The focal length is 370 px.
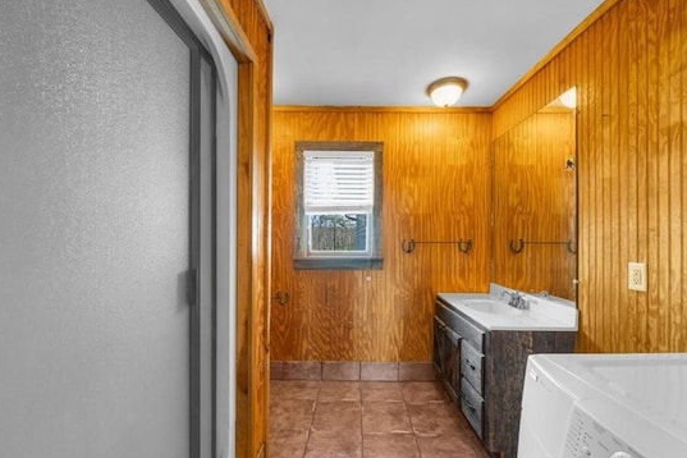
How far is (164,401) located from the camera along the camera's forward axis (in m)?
1.25

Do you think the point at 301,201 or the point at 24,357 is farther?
the point at 301,201

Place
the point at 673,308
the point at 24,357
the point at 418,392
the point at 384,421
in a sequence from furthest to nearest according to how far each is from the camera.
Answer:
the point at 418,392 > the point at 384,421 > the point at 673,308 > the point at 24,357

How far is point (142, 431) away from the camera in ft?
3.64

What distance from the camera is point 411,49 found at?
91.6 inches

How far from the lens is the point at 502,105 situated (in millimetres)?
3115

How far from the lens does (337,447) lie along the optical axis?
2.19 m

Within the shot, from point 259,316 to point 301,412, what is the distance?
1.17 metres

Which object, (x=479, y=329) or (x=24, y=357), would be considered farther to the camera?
(x=479, y=329)

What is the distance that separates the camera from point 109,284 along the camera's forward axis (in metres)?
0.97

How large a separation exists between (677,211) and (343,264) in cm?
227

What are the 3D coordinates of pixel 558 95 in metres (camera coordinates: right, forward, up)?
(1.36, 2.32, 0.84)

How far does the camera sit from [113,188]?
991mm

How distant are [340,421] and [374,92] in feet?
8.10

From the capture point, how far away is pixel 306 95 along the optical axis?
3073 millimetres

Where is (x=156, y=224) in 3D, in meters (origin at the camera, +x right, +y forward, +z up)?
(-0.60, 1.20, 0.01)

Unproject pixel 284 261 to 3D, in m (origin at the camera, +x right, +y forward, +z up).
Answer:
(-0.51, 3.26, -0.29)

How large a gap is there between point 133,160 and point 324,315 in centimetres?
242

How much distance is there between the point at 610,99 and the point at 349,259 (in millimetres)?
2129

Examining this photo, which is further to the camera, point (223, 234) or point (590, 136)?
point (590, 136)

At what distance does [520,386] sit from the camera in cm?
203

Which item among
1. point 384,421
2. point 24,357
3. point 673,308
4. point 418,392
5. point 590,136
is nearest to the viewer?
point 24,357

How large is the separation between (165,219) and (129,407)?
574mm
